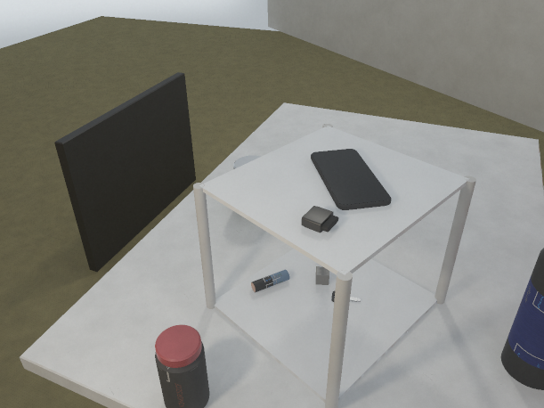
Question: Estimate how far the battery at (270, 281) lies from the spot at pixel (345, 147) in the physical scene.
Answer: Roughly 25.2 cm in a straight line.

Question: Which is further into the scene, the battery at (270, 281) or the spot at pixel (19, 307)?
Answer: The spot at pixel (19, 307) is farther.

Question: Compute the depth of the jar at (182, 370) in camera coordinates.
Answer: Depth: 56.1 cm.

Question: What's the distance from my viewpoint to the phone at (349, 180)?
Answer: About 64.1 cm.

Question: camera to the spot at pixel (326, 125) longer than camera to the spot at pixel (34, 325)? (Y/N)
Answer: N.

